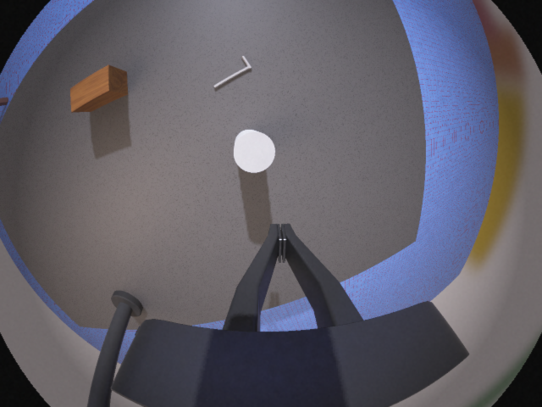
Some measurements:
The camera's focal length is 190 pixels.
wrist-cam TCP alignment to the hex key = left: 51mm, up: 166mm
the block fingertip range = 275mm
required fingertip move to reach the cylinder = left: 23mm, up: 63mm, forward: 47mm
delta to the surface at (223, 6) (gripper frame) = left: 74mm, up: 288mm, forward: 108mm
